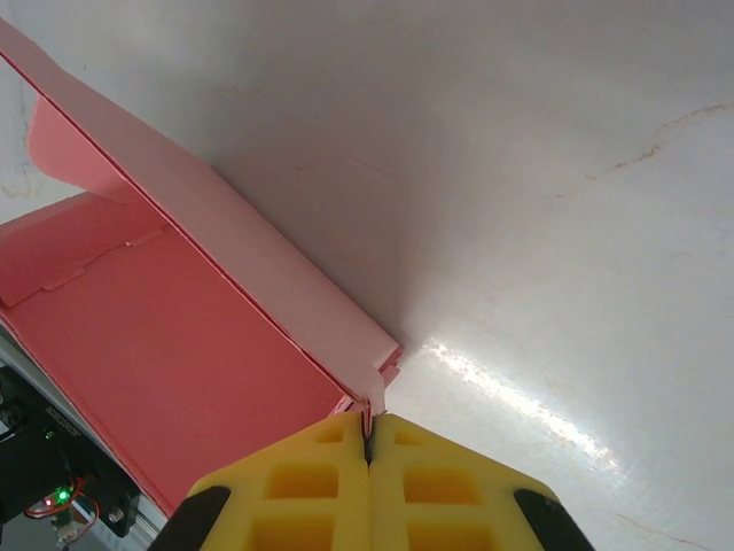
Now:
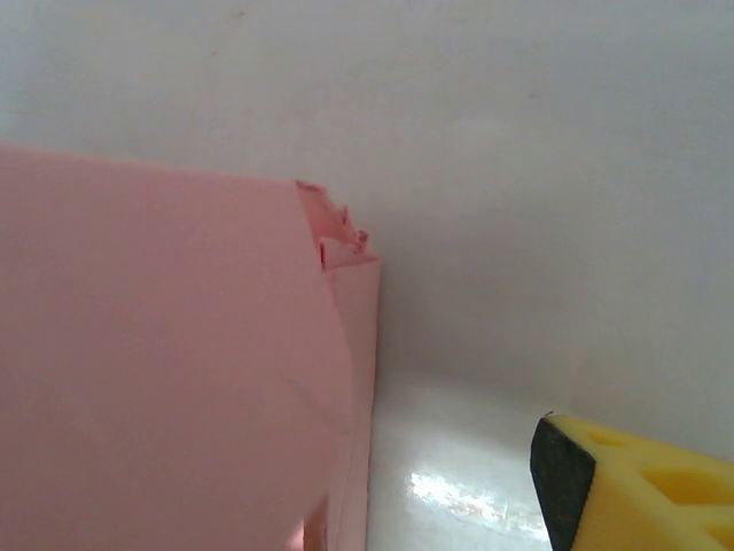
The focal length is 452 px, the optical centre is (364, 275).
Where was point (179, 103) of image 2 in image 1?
[516, 218]
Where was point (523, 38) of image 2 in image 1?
out of view
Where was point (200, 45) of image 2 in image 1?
[550, 185]
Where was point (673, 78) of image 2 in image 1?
out of view
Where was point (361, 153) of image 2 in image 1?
[650, 310]
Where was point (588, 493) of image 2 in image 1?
on the gripper
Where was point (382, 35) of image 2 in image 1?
[706, 242]
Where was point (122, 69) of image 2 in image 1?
[475, 174]
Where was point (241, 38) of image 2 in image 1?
[587, 195]
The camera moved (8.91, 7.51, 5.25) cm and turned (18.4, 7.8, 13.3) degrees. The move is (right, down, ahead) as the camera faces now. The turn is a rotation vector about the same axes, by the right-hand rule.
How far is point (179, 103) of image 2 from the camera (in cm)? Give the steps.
Match in image 1: (516, 218)
Lens distortion: small
Without the rotation = (516, 218) rotated by (-18.4, -7.8, -13.3) degrees = (450, 337)
Disparity in x = 450 - 179 = 271 px
Pixels from centre = 450 - 364 = 86 px
Depth = (focal length * move right - pixels from centre * move ahead) / disparity = (452 * 8.91 - 86 * 5.25) / 271 = (4027.32 - 451.5) / 271 = 3575.82 / 271 = 13.2 cm
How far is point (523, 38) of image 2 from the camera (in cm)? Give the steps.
Match in image 1: out of view, so can't triangulate
Depth ~ 10.2 cm
